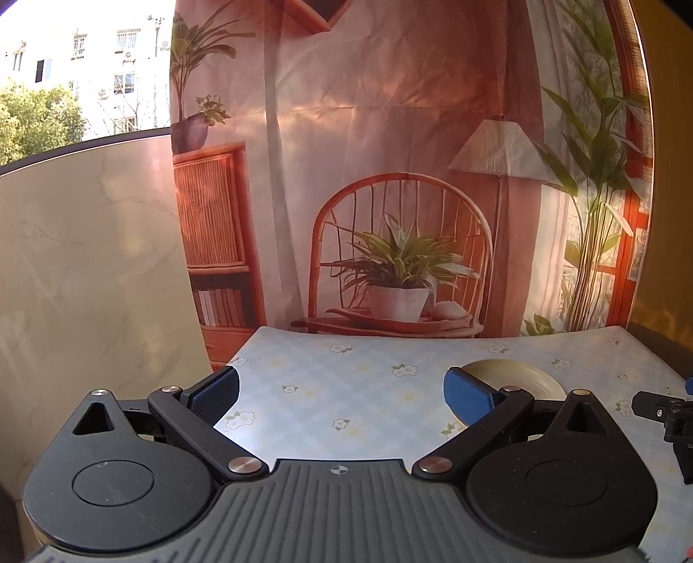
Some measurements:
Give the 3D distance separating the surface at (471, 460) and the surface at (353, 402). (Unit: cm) Approximately 42.5 cm
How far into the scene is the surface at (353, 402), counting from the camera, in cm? Approximately 46.6 cm
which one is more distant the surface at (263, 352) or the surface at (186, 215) The surface at (186, 215)
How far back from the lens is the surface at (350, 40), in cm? Approximately 51.8 cm
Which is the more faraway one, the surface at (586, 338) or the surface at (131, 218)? The surface at (131, 218)
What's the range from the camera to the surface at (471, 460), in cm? Approximately 6.1 cm
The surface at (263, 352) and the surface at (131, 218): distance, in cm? Approximately 59.7 cm
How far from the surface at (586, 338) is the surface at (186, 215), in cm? Approximately 98.8 cm
